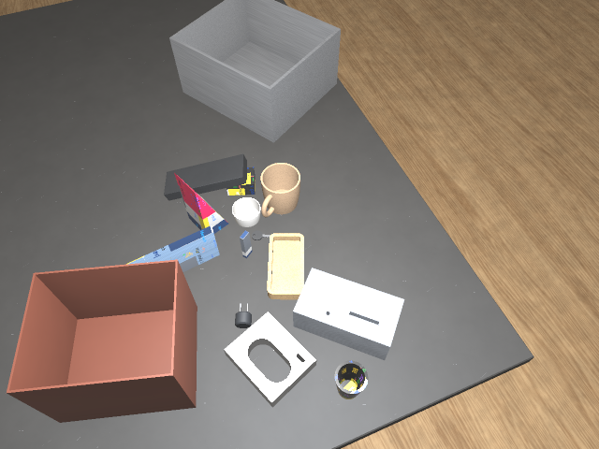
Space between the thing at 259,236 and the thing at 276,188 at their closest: 3.0 cm
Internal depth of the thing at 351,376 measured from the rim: 5.9 cm
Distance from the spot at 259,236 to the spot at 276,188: 12.0 cm
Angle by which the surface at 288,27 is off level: 90 deg
